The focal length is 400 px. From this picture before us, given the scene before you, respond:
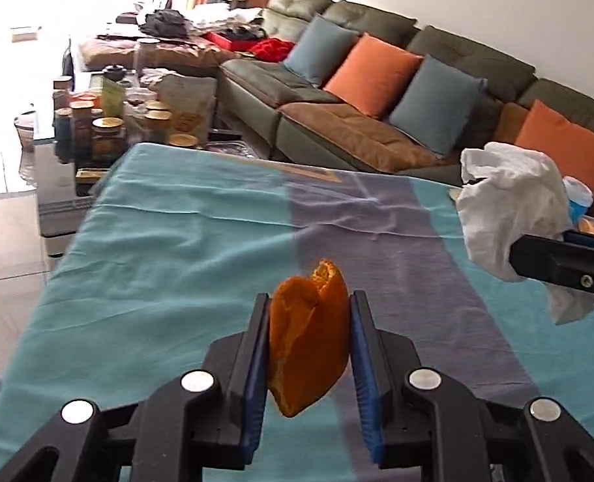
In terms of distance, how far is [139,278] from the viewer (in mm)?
280

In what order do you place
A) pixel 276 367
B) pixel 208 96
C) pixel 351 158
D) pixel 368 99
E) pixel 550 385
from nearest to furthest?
pixel 276 367
pixel 550 385
pixel 208 96
pixel 351 158
pixel 368 99

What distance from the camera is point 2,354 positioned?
876mm

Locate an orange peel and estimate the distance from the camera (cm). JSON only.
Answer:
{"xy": [307, 342], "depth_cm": 10.1}

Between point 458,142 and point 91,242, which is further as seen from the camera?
point 458,142

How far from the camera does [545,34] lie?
1.495 m

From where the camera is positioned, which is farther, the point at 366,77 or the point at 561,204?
the point at 366,77

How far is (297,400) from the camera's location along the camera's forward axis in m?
0.100

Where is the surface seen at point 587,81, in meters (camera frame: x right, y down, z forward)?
(1.348, -0.704, 1.383)

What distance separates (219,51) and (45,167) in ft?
5.657

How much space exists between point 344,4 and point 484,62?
1184 millimetres

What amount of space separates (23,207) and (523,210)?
176.4cm

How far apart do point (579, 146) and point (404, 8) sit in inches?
61.15

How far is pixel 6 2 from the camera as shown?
10.226ft

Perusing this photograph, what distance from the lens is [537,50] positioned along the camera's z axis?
1554 millimetres

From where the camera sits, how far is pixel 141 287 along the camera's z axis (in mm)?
274

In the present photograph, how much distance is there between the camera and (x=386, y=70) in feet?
6.012

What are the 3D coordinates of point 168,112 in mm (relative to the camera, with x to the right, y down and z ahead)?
(-349, -341, 1002)
